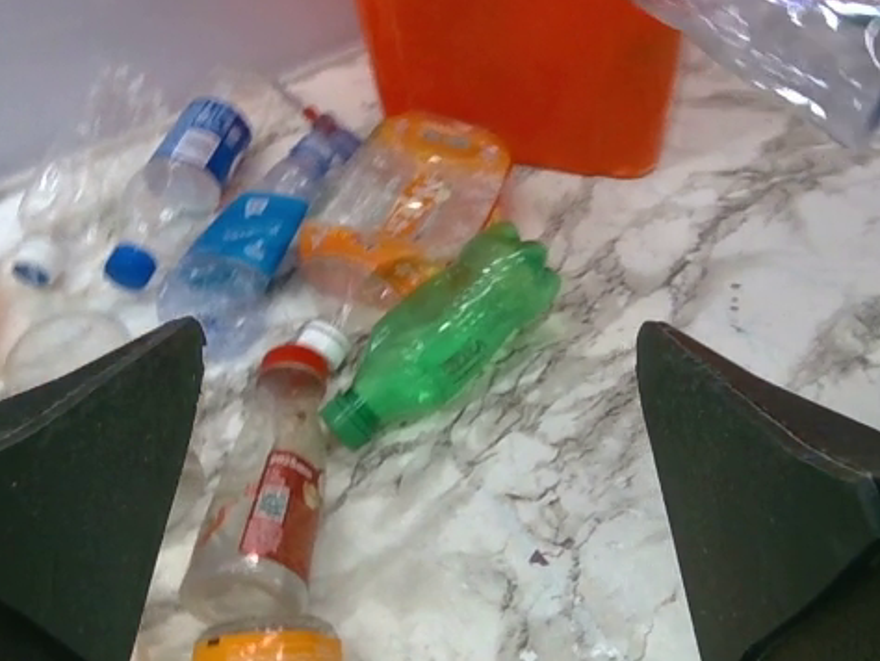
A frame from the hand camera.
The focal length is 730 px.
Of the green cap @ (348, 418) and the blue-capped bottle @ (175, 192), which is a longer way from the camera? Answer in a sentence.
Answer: Between the green cap @ (348, 418) and the blue-capped bottle @ (175, 192), the more distant from the lens is the blue-capped bottle.
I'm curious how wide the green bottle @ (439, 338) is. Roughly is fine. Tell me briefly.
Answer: The breadth of the green bottle @ (439, 338) is about 0.06 metres.
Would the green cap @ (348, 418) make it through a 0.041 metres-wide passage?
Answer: yes
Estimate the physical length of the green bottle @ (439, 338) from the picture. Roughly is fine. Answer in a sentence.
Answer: The actual length of the green bottle @ (439, 338) is close to 0.16 metres.
